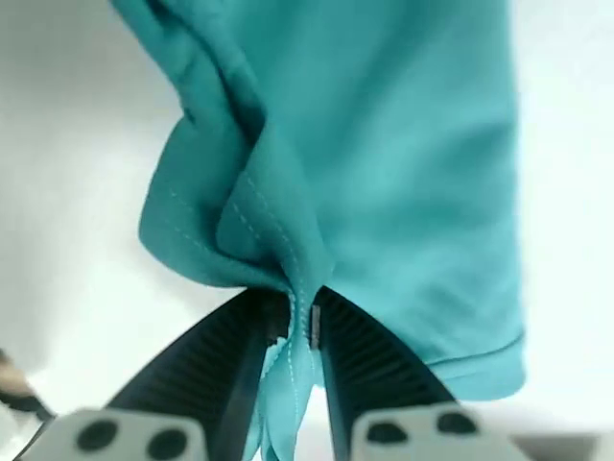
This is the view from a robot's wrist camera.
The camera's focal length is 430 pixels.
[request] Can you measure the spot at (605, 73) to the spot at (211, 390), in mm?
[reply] 158 mm
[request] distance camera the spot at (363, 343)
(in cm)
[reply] 10.4 cm
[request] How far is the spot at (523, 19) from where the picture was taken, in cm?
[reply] 14.1 cm
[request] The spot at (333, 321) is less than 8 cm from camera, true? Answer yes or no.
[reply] no
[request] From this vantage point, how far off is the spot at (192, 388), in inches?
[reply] 3.4 in
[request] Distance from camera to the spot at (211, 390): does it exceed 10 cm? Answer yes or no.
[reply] no
